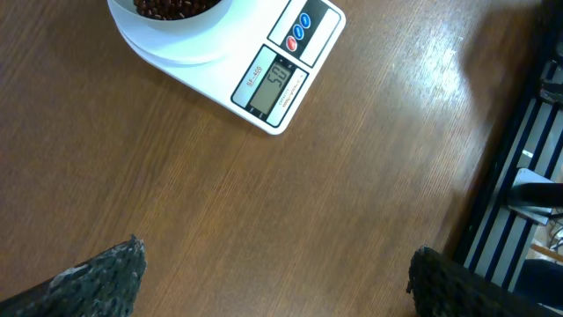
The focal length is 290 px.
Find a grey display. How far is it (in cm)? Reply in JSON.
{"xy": [276, 77], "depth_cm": 28.9}
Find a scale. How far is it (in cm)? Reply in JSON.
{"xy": [244, 52], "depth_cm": 28.3}
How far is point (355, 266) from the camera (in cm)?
30.1
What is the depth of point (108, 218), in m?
0.285
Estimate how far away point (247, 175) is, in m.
0.298
